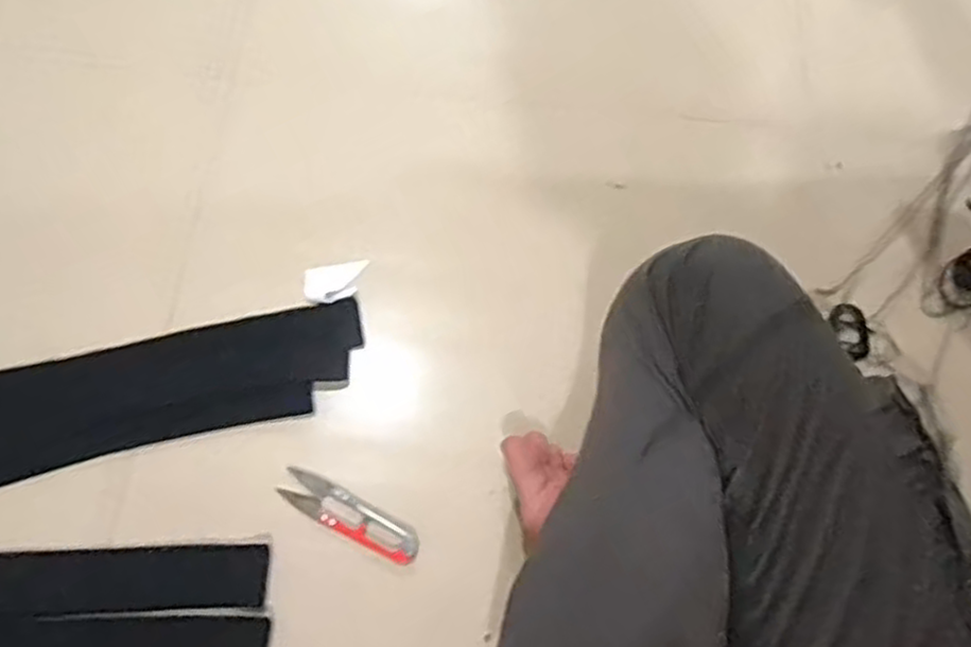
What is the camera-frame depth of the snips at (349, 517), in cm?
61.2
